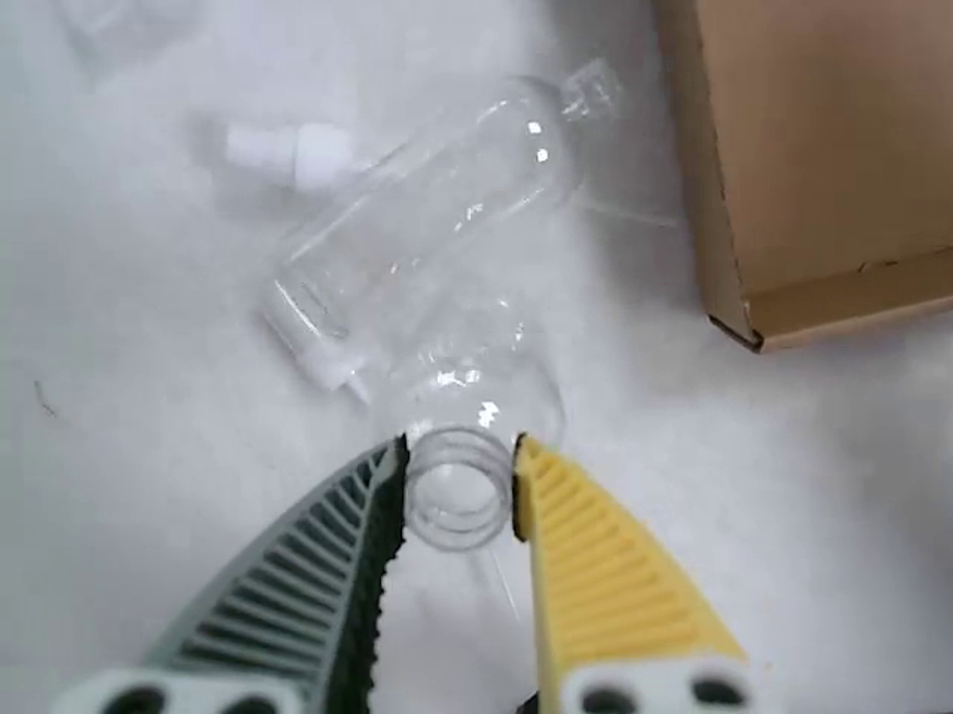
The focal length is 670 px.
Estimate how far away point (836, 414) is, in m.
0.233
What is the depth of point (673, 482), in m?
0.243
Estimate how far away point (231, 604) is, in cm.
8.7
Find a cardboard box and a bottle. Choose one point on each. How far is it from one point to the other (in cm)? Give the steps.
Cardboard box: at (812, 107), depth ≈ 20.3 cm
Bottle: at (498, 156), depth ≈ 21.2 cm
Difference across the image ≈ 9.4 cm
Depth difference = 21.2 - 20.3 = 0.9 cm
Total distance = √(difference across the image² + depth difference²) = √(9.4² + 0.9²) = 9.4 cm
